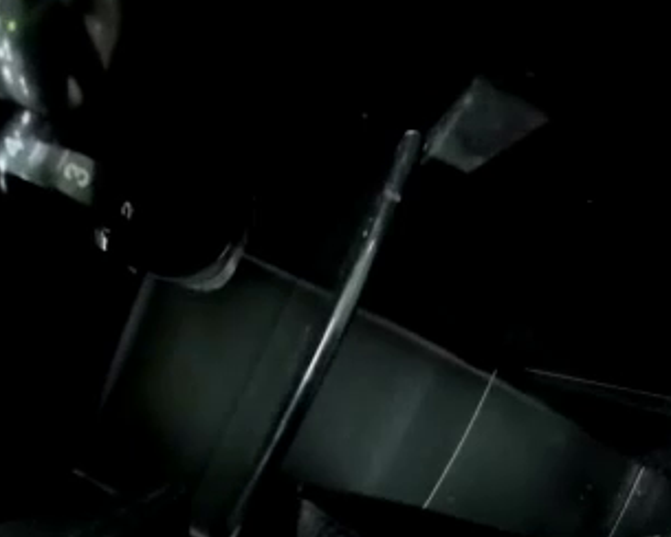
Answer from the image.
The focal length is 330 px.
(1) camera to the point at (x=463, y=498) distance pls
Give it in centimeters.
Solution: 28.0 cm
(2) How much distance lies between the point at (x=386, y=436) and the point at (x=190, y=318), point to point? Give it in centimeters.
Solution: 20.8 cm
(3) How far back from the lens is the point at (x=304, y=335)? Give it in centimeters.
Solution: 28.5 cm
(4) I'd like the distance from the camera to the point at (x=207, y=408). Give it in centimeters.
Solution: 26.3 cm
